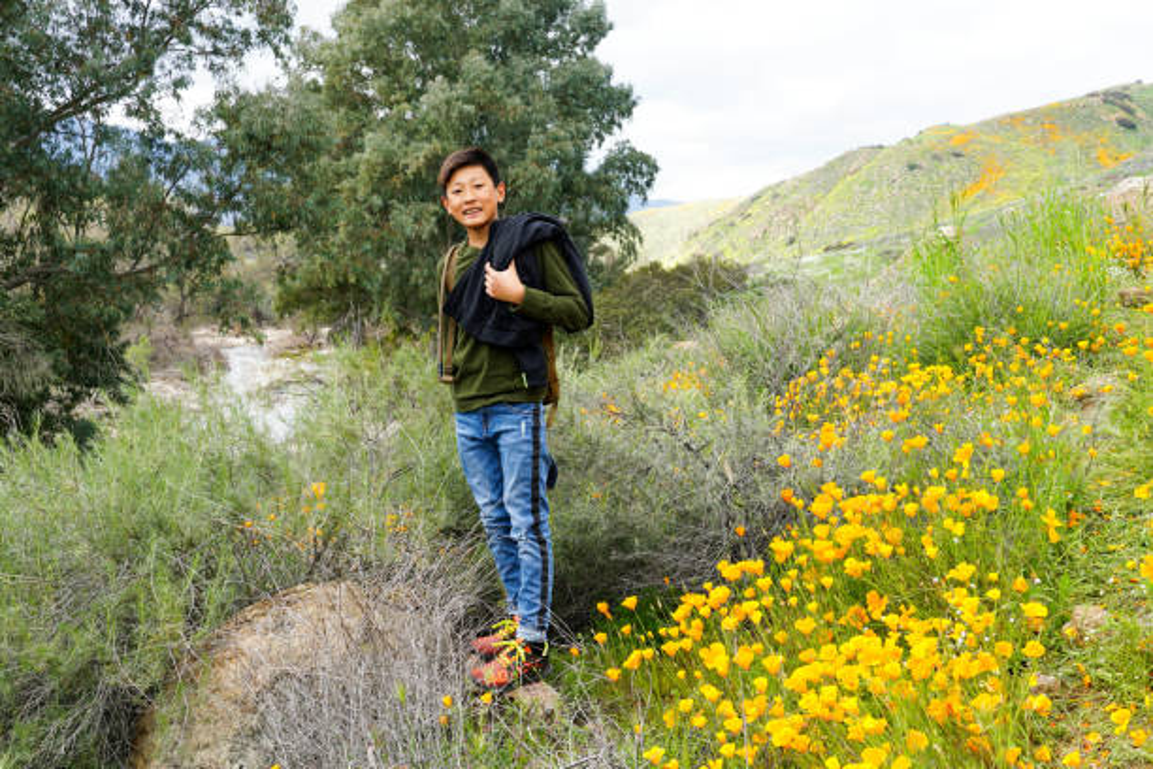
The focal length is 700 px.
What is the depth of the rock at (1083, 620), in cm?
209.8
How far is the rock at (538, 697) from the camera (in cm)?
242.9
